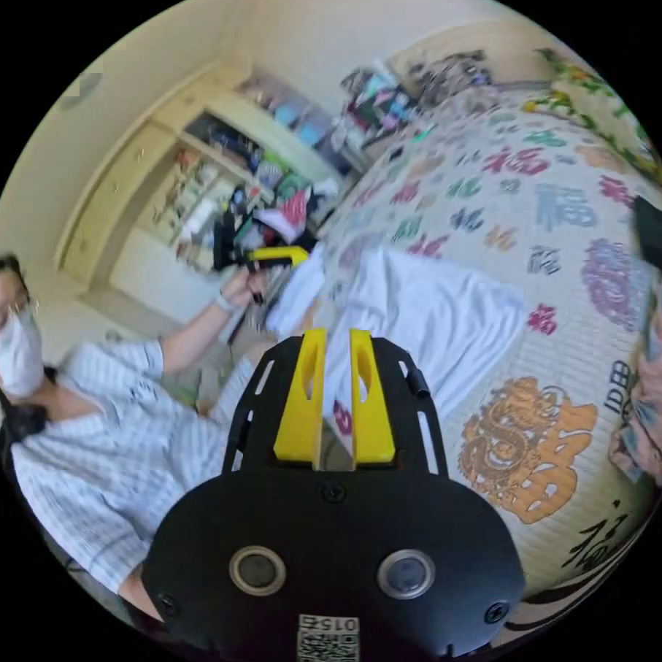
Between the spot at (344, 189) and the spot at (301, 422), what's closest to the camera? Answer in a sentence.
Of the two, the spot at (344, 189) and the spot at (301, 422), the one nearest the camera is the spot at (301, 422).
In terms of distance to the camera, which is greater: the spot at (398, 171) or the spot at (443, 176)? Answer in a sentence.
Comparing the spot at (398, 171) with the spot at (443, 176), the object at greater depth is the spot at (398, 171).
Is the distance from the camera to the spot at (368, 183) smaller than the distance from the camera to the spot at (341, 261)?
no
